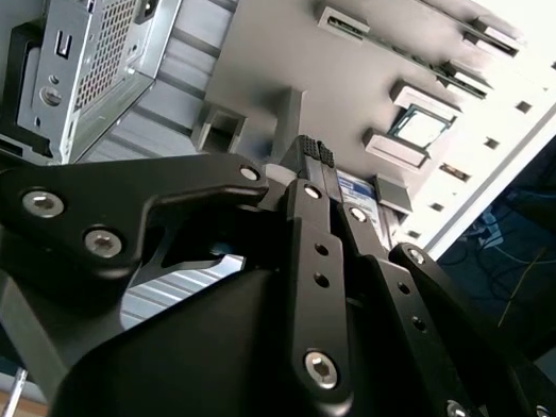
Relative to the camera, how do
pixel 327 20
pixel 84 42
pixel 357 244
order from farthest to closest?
pixel 327 20
pixel 84 42
pixel 357 244

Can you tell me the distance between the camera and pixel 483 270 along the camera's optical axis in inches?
58.91

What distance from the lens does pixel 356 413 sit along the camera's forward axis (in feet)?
0.230

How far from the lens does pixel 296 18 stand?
0.318m

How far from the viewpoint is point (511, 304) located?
1.584 meters

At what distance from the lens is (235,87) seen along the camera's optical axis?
1.160 feet

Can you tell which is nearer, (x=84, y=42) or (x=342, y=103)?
(x=84, y=42)

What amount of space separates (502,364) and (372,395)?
34 mm

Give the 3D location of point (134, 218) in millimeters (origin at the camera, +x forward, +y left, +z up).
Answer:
(80, 27, -2)

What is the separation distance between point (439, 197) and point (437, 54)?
5.63 inches

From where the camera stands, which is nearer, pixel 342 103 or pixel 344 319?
pixel 344 319

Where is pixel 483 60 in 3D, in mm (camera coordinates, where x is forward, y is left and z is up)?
(326, -163, 118)

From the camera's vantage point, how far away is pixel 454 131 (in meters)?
0.363

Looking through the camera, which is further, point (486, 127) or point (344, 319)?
point (486, 127)

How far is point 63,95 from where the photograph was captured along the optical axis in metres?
0.190

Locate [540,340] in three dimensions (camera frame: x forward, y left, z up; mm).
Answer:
(1696, -1067, -538)

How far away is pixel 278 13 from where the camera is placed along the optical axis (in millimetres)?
316

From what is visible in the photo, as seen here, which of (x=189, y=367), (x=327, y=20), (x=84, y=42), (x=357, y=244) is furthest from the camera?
(x=327, y=20)

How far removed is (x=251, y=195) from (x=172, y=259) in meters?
0.025

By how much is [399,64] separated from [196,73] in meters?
0.169

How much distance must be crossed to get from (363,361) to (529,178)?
4.587ft

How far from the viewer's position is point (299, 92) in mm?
347

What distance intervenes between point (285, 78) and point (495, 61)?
16.9cm
